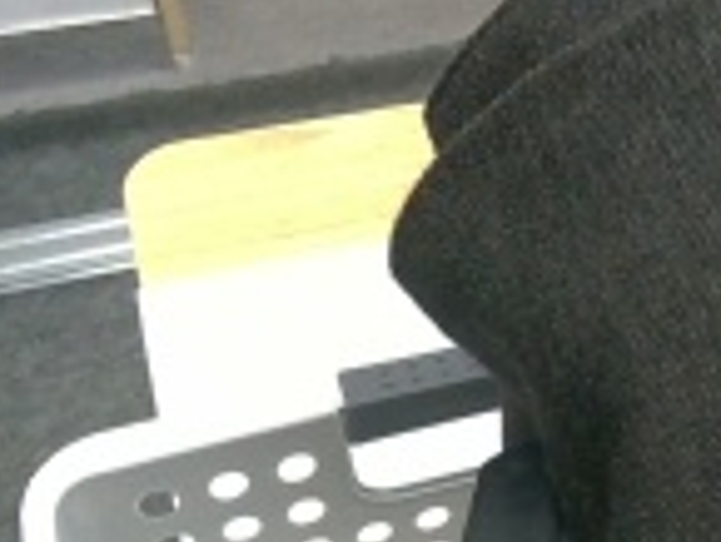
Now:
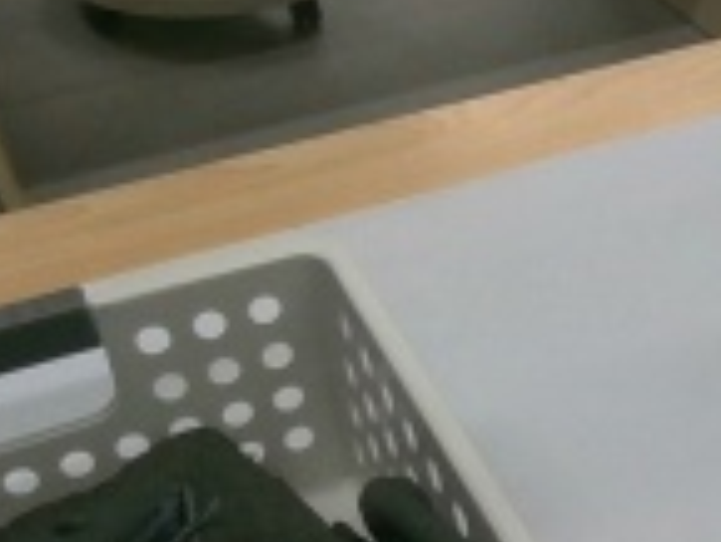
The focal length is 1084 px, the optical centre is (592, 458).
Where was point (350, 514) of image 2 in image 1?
out of view
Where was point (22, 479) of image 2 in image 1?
hidden
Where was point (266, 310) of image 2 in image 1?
out of view
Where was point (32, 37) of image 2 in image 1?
out of view
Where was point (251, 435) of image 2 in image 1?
out of view
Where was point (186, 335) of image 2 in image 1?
out of view
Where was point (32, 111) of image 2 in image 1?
out of view
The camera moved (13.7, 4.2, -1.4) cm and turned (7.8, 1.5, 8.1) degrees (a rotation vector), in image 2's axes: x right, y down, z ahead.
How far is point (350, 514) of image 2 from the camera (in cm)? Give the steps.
Match in image 1: out of view, so can't triangulate
Estimated depth ≈ 33.0 cm
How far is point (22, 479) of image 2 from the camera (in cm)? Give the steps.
Match in image 1: hidden, so can't triangulate
Estimated depth ≈ 28.9 cm
